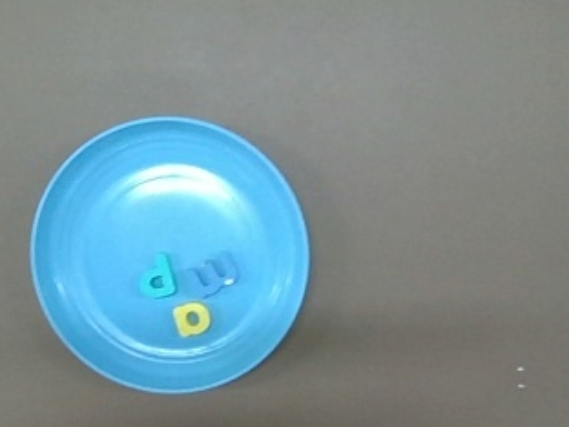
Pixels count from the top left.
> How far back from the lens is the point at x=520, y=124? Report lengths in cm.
It's 52.8 cm away.
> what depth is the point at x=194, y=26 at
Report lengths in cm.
51.8 cm from the camera.
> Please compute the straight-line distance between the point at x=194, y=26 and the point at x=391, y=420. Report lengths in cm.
It comes to 32.7 cm.
